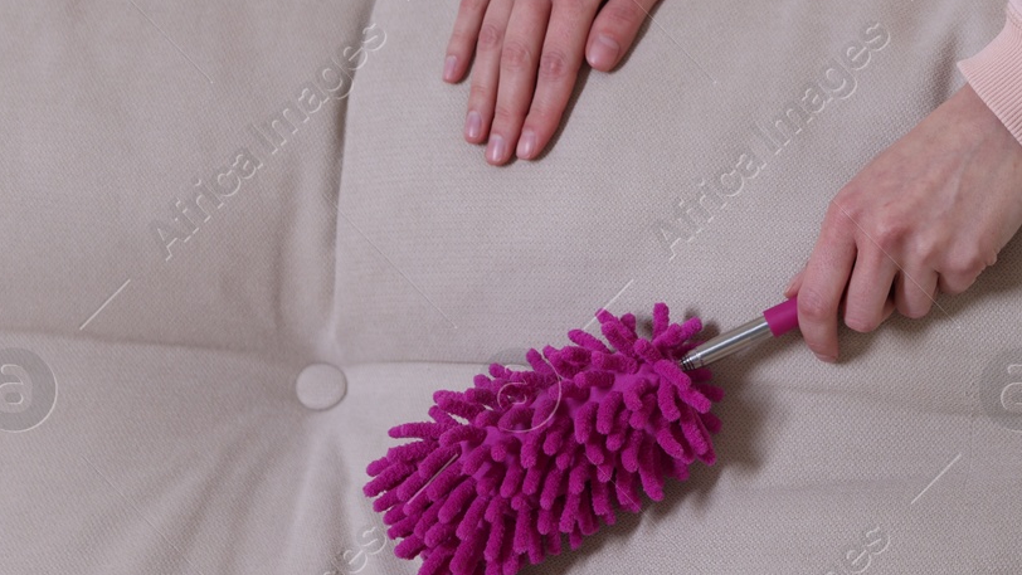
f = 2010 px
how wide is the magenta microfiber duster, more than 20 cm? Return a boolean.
false
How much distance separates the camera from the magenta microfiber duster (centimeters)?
Depth: 95.3 cm.
